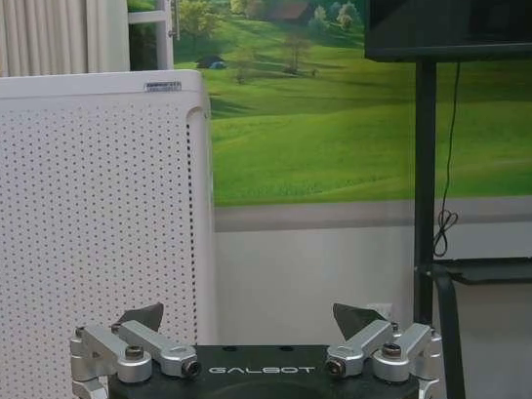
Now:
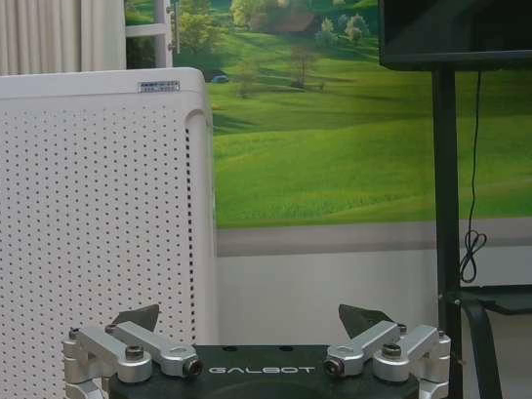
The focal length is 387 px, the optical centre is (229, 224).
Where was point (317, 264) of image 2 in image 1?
[307, 239]
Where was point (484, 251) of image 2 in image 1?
[455, 227]
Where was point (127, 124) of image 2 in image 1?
[135, 120]
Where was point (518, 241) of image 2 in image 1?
[490, 218]
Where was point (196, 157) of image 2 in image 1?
[196, 150]
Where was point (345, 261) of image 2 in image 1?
[332, 236]
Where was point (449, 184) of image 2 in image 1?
[427, 167]
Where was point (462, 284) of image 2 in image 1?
[434, 257]
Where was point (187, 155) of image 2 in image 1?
[188, 148]
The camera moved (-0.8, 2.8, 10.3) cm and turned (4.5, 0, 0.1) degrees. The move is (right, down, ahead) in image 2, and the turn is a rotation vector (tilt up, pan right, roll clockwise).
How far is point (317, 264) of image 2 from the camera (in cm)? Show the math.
Match in image 1: (307, 239)
Lens distortion: small
With the camera's turn undone = (307, 239) rotated by (-4.5, 0, -0.1) degrees = (308, 269)
Shift in x = 308 − 317 = -9 px, too small to triangulate
Depth ≈ 114.0 cm
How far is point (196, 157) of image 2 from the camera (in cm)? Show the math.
Match in image 1: (196, 150)
Lens distortion: small
With the camera's turn undone = (196, 150) rotated by (-4.5, 0, -0.1) degrees = (196, 181)
Shift in y = 181 − 157 = 24 px
Pixels from centre = 181 − 224 = -43 px
Depth = (focal length × move down − pixels from centre × move ahead) / shift = (387 × 2.8 − (-43) × 10.3) / 24 = (1083.6 − (-442.9)) / 24 = 1526.5 / 24 = 63.6 cm
